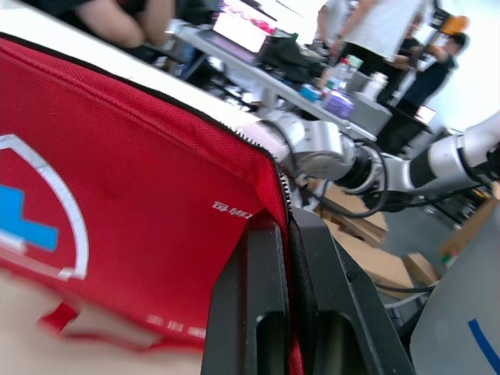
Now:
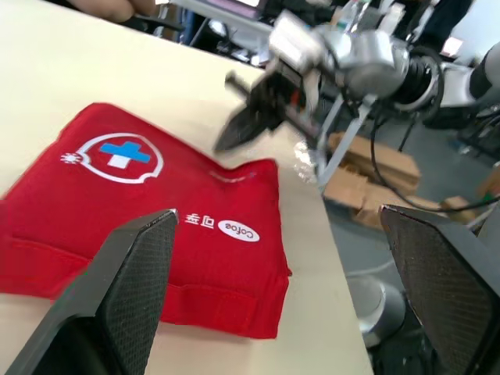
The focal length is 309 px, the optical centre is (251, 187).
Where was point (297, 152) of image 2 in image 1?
hidden
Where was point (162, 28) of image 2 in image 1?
[165, 58]
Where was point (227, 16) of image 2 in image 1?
[228, 58]
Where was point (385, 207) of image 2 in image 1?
moved
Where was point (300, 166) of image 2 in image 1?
hidden
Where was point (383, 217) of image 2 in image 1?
on the gripper
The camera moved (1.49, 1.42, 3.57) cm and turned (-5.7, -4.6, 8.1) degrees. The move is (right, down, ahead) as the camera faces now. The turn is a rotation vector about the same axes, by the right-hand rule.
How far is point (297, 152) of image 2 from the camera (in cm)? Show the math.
In image 1: hidden, so can't triangulate
Depth ~ 41.3 cm
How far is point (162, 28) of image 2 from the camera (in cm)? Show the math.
In image 1: (165, 58)
Lens distortion: small
Without the rotation = (165, 58) rotated by (5.7, 4.6, -8.1) degrees = (168, 36)
Disparity in y = 36 - 28 = 8 px, too small to triangulate
Depth ~ 106.5 cm
